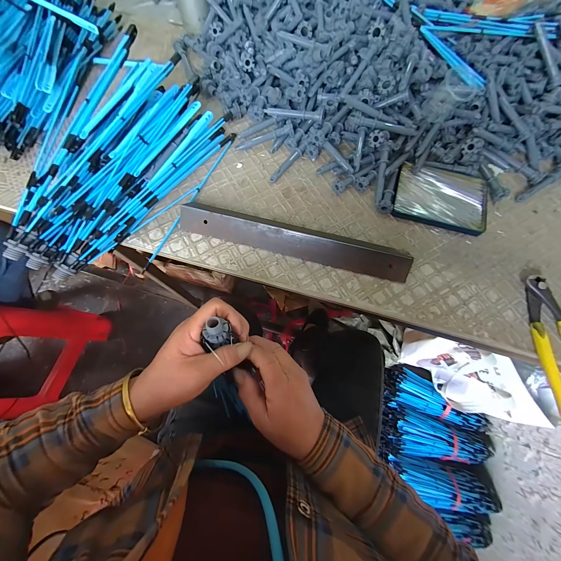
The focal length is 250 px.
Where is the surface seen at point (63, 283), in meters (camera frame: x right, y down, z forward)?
(-0.955, 0.012, 1.119)

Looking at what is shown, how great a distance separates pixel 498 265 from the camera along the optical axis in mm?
344

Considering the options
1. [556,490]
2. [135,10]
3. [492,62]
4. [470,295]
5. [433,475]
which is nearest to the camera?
[470,295]

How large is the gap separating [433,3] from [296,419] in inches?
27.31

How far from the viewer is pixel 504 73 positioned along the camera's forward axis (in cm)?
37.6

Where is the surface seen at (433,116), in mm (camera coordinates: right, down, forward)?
(229, -245, 380)

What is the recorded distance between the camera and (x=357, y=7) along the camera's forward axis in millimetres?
387

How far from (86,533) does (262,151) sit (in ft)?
1.550

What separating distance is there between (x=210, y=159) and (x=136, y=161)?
111 millimetres

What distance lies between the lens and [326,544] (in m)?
0.195

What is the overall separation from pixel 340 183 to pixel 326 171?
0.044 m

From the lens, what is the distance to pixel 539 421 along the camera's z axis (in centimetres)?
51.9

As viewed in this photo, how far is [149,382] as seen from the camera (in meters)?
0.233

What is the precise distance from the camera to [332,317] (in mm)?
993

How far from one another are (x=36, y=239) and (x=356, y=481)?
0.434m

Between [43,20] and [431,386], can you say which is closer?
[43,20]

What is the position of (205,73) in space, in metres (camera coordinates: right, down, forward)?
(-0.131, -0.363, 0.445)

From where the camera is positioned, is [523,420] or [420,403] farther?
[420,403]

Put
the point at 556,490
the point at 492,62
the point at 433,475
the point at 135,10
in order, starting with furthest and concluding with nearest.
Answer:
1. the point at 433,475
2. the point at 556,490
3. the point at 135,10
4. the point at 492,62

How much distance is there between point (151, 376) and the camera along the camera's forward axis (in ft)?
0.767

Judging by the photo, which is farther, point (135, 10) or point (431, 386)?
point (431, 386)

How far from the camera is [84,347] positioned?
0.982 meters

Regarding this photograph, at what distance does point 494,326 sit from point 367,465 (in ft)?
0.743
